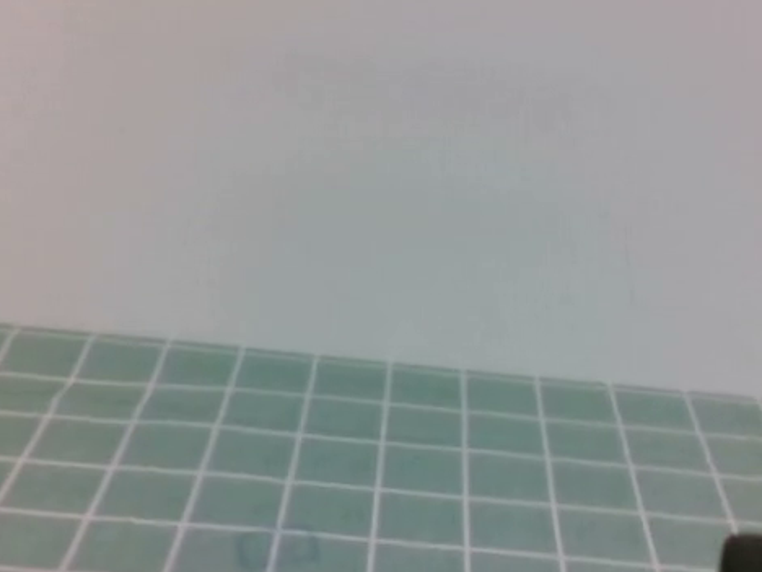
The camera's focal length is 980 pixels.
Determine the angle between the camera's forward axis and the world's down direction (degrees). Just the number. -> 62
